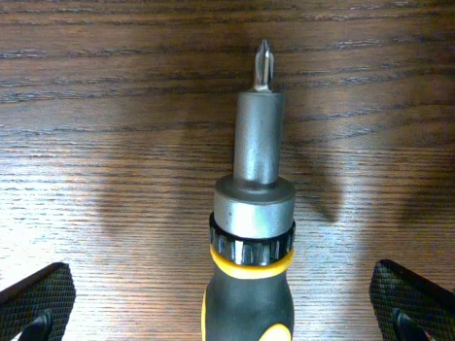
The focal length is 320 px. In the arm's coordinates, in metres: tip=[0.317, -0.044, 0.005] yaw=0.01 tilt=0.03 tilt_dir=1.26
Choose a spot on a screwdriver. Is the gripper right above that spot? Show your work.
Screwdriver: at (248, 313)
Going straight down, the gripper lands at: (221, 278)
Gap right in the picture ≈ 0.007 m
Gap up in the picture ≈ -0.004 m
Picture right, in the arm's axes = (cos(yaw), sin(yaw)) = (cos(0.01), sin(0.01)) = (1.000, 0.010)
Picture up, in the arm's axes = (-sin(yaw), cos(yaw)) = (-0.010, 1.000)
Move = gap right × picture right + gap up × picture up = 0.007 × (1.000, 0.010) + (-0.004) × (-0.010, 1.000) = (0.007, -0.004) m
New position = tip + move = (0.317, -0.044) + (0.007, -0.004) = (0.324, -0.048) m
Distance to move = √(0.007² + (-0.004)²) = 0.008 m
Lined up (within 0.02 m)? 0.008 < 0.02, so yes
